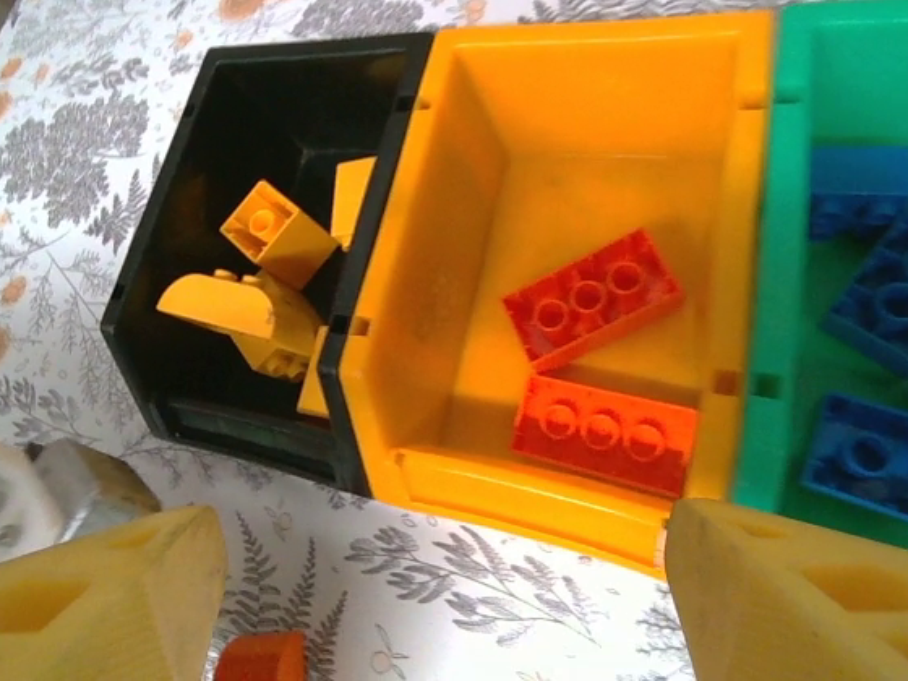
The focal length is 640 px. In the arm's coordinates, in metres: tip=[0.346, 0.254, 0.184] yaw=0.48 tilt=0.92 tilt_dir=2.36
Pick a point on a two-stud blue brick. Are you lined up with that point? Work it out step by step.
Two-stud blue brick: at (874, 453)
Where the gripper would land if lowered straight down: (595, 551)
Error right in the image ~ 0.088 m
Error up in the image ~ 0.025 m
Image right, in the arm's axes = (cos(yaw), sin(yaw)) = (cos(0.48), sin(0.48)) = (0.887, 0.462)
Image up, in the arm's axes = (-sin(yaw), cos(yaw)) = (-0.462, 0.887)
Move = error right * image right + error up * image up = 0.088 * (0.887, 0.462) + 0.025 * (-0.462, 0.887) = (0.067, 0.063) m
Target = tip + move = (0.346, 0.254) + (0.067, 0.063) = (0.413, 0.317) m
Length of the move = sqrt(0.067**2 + 0.063**2) = 0.092 m
Lined up (within 0.02 m)? 0.092 >= 0.02, so no
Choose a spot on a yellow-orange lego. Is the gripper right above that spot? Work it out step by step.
Yellow-orange lego: at (279, 239)
Where the gripper would land if lowered straight down: (595, 551)
Error right in the image ~ -0.125 m
Error up in the image ~ 0.135 m
Image right, in the arm's axes = (cos(yaw), sin(yaw)) = (cos(0.48), sin(0.48)) = (0.887, 0.462)
Image up, in the arm's axes = (-sin(yaw), cos(yaw)) = (-0.462, 0.887)
Move = error right * image right + error up * image up = -0.125 * (0.887, 0.462) + 0.135 * (-0.462, 0.887) = (-0.173, 0.062) m
Target = tip + move = (0.346, 0.254) + (-0.173, 0.062) = (0.173, 0.316) m
Length of the move = sqrt((-0.173)**2 + 0.062**2) = 0.184 m
Lined up (within 0.02 m)? 0.184 >= 0.02, so no
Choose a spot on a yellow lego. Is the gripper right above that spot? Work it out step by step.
Yellow lego: at (352, 174)
Where the gripper would land if lowered straight down: (595, 551)
Error right in the image ~ -0.093 m
Error up in the image ~ 0.166 m
Image right, in the arm's axes = (cos(yaw), sin(yaw)) = (cos(0.48), sin(0.48)) = (0.887, 0.462)
Image up, in the arm's axes = (-sin(yaw), cos(yaw)) = (-0.462, 0.887)
Move = error right * image right + error up * image up = -0.093 * (0.887, 0.462) + 0.166 * (-0.462, 0.887) = (-0.159, 0.104) m
Target = tip + move = (0.346, 0.254) + (-0.159, 0.104) = (0.187, 0.358) m
Length of the move = sqrt((-0.159)**2 + 0.104**2) = 0.190 m
Lined up (within 0.02 m)? 0.190 >= 0.02, so no
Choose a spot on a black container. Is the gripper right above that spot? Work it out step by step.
Black container: at (282, 112)
Where the gripper would land if lowered straight down: (595, 551)
Error right in the image ~ -0.131 m
Error up in the image ~ 0.210 m
Image right, in the arm's axes = (cos(yaw), sin(yaw)) = (cos(0.48), sin(0.48)) = (0.887, 0.462)
Image up, in the arm's axes = (-sin(yaw), cos(yaw)) = (-0.462, 0.887)
Move = error right * image right + error up * image up = -0.131 * (0.887, 0.462) + 0.210 * (-0.462, 0.887) = (-0.213, 0.126) m
Target = tip + move = (0.346, 0.254) + (-0.213, 0.126) = (0.133, 0.380) m
Length of the move = sqrt((-0.213)**2 + 0.126**2) = 0.247 m
Lined up (within 0.02 m)? 0.247 >= 0.02, so no
